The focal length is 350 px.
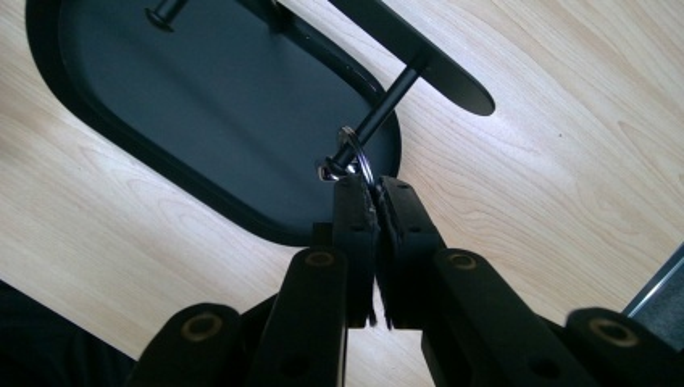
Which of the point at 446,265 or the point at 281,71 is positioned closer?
the point at 446,265

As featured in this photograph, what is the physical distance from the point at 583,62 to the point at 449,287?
0.316 metres

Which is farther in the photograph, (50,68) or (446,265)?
(50,68)

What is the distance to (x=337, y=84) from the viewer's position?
284 mm

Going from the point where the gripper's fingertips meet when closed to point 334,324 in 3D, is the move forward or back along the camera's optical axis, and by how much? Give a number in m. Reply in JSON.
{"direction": "back", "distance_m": 0.057}

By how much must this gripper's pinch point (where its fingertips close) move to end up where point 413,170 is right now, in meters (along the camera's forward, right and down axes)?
(0.187, 0.053, -0.026)

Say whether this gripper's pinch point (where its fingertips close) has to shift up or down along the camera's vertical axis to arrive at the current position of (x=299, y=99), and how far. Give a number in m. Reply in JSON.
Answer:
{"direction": "up", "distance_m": 0.083}

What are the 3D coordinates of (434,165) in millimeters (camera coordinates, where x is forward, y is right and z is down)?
(299, 80, -24)

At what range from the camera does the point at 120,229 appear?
0.981ft

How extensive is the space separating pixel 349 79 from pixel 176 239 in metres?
0.199

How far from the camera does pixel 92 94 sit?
10.99 inches

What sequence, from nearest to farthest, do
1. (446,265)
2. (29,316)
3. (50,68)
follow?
1. (446,265)
2. (50,68)
3. (29,316)

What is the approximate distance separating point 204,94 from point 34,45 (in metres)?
0.125

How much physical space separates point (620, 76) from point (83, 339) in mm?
578

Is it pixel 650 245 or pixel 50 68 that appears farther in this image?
pixel 650 245

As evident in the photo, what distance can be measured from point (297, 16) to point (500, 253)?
264 mm

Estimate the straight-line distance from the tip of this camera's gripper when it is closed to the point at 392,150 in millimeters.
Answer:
189

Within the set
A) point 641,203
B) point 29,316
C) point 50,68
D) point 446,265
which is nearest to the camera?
point 446,265

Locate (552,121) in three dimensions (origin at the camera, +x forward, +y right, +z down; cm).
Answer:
(29.7, 18.0, -6.1)

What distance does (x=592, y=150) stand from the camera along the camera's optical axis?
0.991 ft

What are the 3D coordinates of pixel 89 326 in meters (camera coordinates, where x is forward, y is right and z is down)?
(0.311, -0.225, 0.119)

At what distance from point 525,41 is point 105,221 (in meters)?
0.383

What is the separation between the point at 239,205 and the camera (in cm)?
29.8

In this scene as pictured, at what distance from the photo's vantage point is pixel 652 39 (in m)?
0.289

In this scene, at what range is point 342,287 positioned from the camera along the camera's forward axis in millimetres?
65

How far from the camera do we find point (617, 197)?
1.014 ft

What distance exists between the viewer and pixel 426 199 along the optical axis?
304 millimetres
